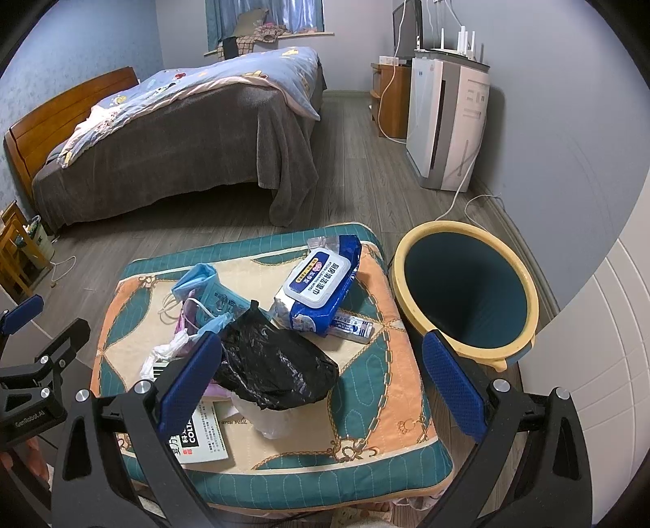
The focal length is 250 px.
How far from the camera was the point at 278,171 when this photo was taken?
2.403ft

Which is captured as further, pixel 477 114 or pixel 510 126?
pixel 477 114

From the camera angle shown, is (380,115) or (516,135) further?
(380,115)

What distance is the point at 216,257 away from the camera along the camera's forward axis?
16.42 inches

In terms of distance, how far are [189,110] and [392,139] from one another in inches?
48.37

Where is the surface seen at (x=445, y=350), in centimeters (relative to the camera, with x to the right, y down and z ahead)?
(4.9, 3.3, 8.6)

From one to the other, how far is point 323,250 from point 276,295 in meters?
0.10

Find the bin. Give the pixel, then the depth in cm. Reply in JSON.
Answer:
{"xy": [467, 293], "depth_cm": 46.8}

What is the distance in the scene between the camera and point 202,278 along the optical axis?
347 mm

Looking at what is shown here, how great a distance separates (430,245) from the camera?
1.364ft

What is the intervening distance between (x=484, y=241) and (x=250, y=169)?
684 mm

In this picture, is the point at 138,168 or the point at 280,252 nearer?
the point at 280,252

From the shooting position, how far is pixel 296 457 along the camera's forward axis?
21.2 centimetres

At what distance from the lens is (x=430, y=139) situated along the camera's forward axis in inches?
33.11

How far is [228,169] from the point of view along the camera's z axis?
746 millimetres

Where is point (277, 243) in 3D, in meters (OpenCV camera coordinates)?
(-0.077, -0.038, 0.424)

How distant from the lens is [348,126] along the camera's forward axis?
160.3 centimetres

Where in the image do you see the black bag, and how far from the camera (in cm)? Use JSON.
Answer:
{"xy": [276, 362], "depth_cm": 21.0}

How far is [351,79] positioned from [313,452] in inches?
133.24
